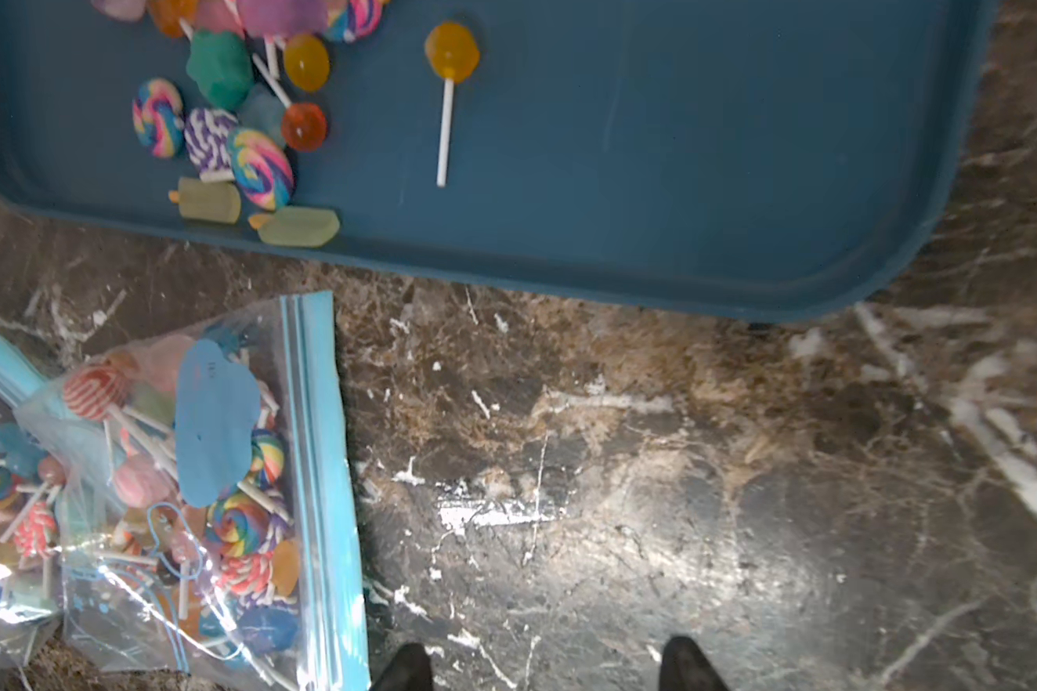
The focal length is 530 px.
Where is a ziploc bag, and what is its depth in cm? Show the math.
Position in the image: (195, 425)
Edge pixels: (172, 333), (209, 679)
Size in the image = √((209 − 172)² + (679 − 333)²) = 348 px
Actual size ≈ 14.2 cm
Distance from the camera = focal length × actual size / size in the image = 530 × 14.2 / 348 = 21.6 cm
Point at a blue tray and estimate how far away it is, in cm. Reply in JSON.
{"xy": [712, 112], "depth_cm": 14.1}
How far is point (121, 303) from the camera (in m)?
0.240
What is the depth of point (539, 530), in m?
0.182
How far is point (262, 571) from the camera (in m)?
0.212
